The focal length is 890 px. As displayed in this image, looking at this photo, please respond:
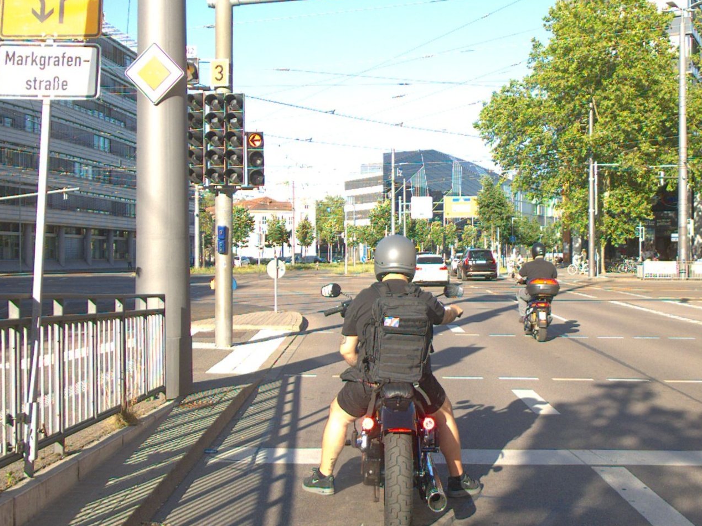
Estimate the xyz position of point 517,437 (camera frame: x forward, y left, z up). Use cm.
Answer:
(746, -139, -140)

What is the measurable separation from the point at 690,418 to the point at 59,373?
23.2ft

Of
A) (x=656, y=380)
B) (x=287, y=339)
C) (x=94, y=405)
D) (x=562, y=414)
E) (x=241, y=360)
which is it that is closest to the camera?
(x=94, y=405)

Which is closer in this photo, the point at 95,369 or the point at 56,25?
the point at 56,25

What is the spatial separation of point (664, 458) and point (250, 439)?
329cm

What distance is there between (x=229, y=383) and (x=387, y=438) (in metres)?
5.32

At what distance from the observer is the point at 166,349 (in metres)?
8.47

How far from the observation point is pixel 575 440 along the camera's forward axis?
7.35 meters

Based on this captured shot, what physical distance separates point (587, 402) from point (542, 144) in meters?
58.8

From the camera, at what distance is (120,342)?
6.91m

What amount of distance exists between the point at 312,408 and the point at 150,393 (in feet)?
5.50

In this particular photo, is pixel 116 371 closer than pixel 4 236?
Yes

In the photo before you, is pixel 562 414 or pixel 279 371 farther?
pixel 279 371

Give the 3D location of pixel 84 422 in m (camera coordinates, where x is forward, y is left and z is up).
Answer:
(5.70, 1.67, -0.95)

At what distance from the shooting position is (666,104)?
59.3 m

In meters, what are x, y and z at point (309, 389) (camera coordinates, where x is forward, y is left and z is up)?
(10.02, 0.47, -1.35)

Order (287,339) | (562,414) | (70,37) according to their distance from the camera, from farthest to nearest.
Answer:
1. (287,339)
2. (562,414)
3. (70,37)

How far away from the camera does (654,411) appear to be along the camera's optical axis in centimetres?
876

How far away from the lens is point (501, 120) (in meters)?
63.3

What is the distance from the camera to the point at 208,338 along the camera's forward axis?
15.3 m

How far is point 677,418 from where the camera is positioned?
8.40 metres

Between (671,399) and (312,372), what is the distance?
4.40m

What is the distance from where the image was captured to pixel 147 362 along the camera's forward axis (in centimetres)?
745
